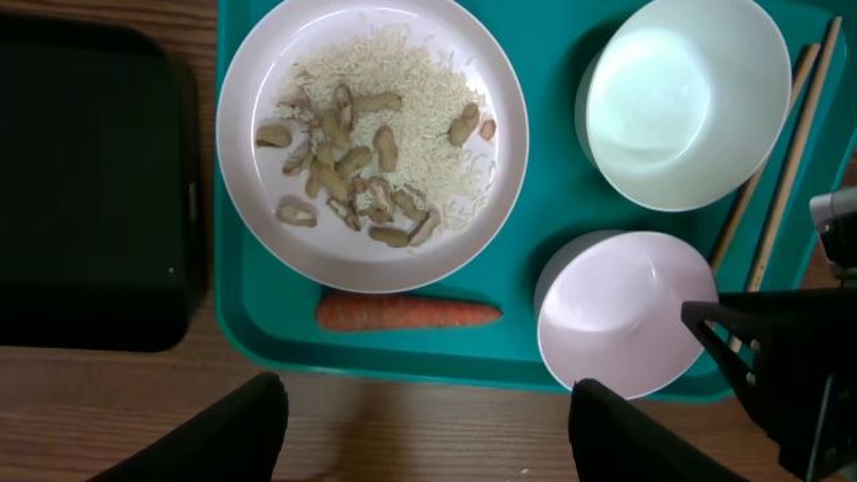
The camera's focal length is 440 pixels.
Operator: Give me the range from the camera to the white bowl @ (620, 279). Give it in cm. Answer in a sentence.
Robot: The estimated depth of the white bowl @ (620, 279) from the camera is 31.4 cm.
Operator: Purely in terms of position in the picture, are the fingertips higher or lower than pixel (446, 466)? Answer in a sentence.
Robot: In the picture, the fingertips appear higher than pixel (446, 466).
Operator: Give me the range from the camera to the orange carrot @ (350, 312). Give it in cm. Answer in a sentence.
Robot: The estimated depth of the orange carrot @ (350, 312) from the camera is 28.5 cm.
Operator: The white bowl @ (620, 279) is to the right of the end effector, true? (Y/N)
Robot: Y.
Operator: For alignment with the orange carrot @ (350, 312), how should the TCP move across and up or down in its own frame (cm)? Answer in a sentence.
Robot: It's 5.2 cm to the left and 9.4 cm down in the gripper's frame.
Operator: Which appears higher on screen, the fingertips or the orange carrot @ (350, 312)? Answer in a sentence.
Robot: The orange carrot @ (350, 312) is higher in the picture.
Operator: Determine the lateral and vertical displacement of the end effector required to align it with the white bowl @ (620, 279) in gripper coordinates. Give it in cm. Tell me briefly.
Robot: You'd move 13.9 cm to the right and 9.0 cm down.
